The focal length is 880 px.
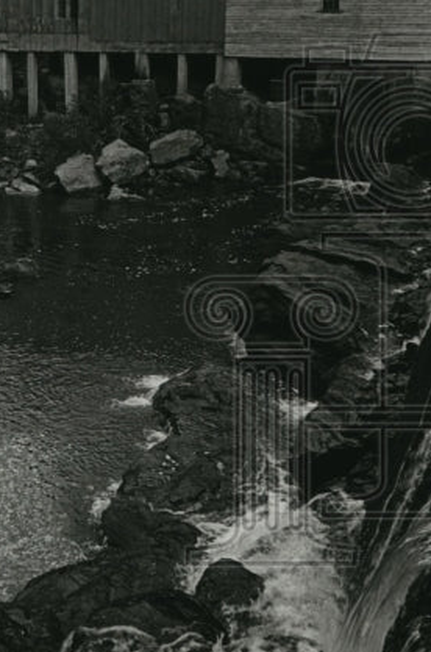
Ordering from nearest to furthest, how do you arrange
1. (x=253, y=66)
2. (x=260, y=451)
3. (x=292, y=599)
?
(x=292, y=599), (x=260, y=451), (x=253, y=66)

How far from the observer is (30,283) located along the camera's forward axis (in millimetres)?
17705

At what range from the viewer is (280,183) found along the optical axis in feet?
85.7

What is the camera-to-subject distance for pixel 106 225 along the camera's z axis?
22.3 meters

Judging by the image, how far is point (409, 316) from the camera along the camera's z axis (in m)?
15.3

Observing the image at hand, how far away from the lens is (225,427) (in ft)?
37.9

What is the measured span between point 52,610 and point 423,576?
3.39 metres

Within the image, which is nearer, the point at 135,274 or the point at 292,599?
the point at 292,599

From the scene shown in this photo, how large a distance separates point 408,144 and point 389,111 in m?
1.31

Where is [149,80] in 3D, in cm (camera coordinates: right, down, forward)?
(-225, -820, 2918)

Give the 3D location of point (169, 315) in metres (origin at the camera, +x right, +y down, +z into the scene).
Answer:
(-0.87, -0.20, 16.14)

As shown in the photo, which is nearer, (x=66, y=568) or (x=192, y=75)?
(x=66, y=568)

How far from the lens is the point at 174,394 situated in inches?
477

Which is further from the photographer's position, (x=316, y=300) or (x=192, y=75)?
(x=192, y=75)

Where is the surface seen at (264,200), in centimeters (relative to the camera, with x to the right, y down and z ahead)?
(133, -347, 2451)

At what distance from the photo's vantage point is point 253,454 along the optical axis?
11091 mm

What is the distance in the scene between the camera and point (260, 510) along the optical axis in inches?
395

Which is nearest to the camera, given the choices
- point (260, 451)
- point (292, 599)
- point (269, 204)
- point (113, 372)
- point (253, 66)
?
point (292, 599)

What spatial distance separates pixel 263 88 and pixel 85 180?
25.4ft

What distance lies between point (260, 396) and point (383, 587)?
18.1ft

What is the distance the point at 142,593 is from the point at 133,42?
24.9 metres

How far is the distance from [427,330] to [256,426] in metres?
3.27

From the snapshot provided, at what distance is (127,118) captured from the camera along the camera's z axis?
27826 millimetres
